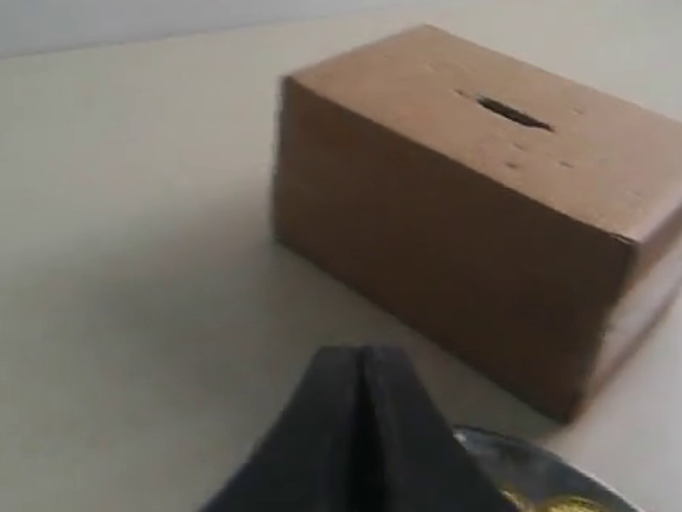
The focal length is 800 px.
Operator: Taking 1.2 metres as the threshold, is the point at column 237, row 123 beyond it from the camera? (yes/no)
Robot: No
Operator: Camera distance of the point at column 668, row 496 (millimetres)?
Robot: It's about 359 millimetres away.
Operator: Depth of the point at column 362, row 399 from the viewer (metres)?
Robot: Somewhere near 0.10 metres.
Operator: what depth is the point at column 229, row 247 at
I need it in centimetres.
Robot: Roughly 46 centimetres.
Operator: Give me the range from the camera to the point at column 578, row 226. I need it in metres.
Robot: Roughly 0.33 metres from the viewpoint.
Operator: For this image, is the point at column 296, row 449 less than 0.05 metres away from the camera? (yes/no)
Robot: No
